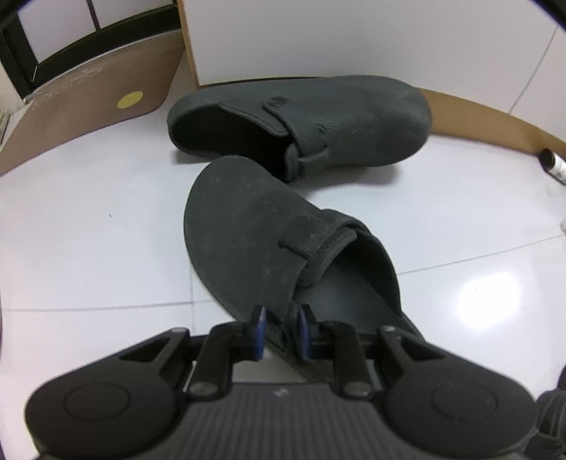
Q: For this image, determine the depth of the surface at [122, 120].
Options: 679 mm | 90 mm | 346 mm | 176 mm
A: 346 mm
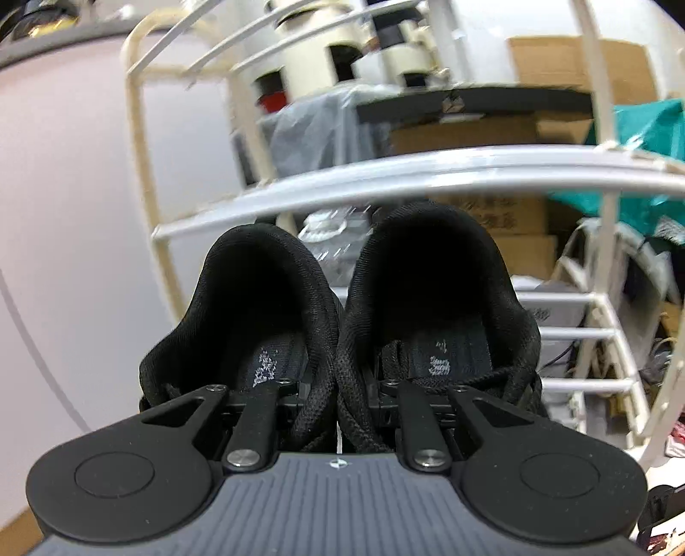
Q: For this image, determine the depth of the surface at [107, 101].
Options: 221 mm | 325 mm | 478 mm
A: 325 mm
